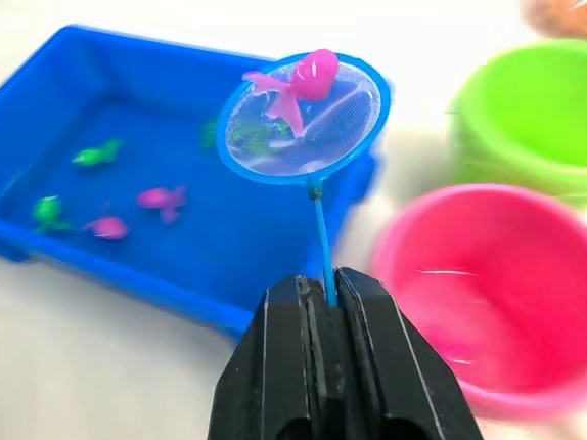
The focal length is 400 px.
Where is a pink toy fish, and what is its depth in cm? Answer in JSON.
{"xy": [157, 199], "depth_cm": 30.8}
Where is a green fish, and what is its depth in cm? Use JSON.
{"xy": [89, 158], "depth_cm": 33.7}
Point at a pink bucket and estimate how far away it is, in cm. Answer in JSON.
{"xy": [491, 268], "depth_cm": 24.2}
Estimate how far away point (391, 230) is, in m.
0.208
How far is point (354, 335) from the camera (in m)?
0.068
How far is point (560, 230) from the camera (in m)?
0.198
